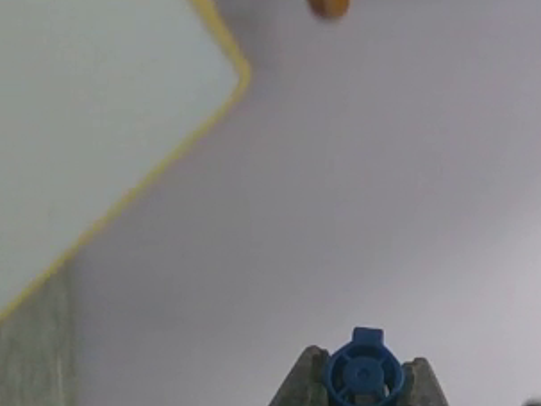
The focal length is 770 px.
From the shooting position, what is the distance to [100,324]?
0.864 meters

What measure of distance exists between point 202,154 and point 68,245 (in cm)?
50.4

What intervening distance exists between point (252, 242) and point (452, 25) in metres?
0.350

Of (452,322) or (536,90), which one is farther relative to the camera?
(536,90)

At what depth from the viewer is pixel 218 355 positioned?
0.835 m

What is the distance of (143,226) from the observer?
0.893 metres

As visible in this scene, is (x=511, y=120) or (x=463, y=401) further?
(x=511, y=120)

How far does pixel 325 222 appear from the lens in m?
0.864

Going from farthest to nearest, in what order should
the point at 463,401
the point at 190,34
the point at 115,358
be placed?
1. the point at 115,358
2. the point at 463,401
3. the point at 190,34

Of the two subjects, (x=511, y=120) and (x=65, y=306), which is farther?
(x=511, y=120)

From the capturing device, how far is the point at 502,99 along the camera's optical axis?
0.880 m

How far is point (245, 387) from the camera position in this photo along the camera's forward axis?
820 mm

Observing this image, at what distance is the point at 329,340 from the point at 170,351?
0.170 meters

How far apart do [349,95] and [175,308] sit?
0.311 meters

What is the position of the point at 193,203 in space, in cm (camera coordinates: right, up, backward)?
(-8.1, -0.2, -89.3)

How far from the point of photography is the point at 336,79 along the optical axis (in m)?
0.916

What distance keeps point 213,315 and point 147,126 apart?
1.695 ft

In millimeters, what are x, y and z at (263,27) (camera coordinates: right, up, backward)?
(-3, 205, -950)

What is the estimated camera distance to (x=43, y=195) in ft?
1.092

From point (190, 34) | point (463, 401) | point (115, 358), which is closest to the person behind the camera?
point (190, 34)

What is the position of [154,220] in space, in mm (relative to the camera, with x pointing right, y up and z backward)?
(-124, -22, -893)

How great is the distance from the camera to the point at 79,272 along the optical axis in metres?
0.885

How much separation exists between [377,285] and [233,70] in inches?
19.43
